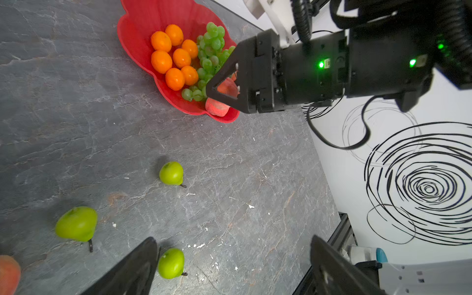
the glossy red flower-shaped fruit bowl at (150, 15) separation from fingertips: 35.3 centimetres
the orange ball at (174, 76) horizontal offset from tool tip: Left: 9.5 centimetres
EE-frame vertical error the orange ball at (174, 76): Up: 6.7 centimetres
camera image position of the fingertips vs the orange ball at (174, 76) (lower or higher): Lower
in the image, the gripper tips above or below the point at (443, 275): Above
